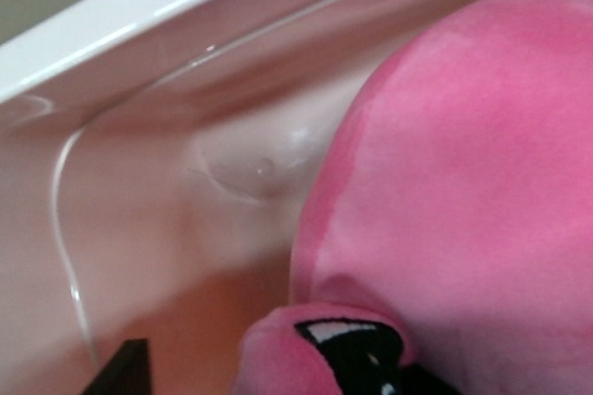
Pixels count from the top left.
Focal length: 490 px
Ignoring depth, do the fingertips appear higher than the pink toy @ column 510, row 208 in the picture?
no
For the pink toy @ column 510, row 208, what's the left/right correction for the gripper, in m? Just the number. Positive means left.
-0.061
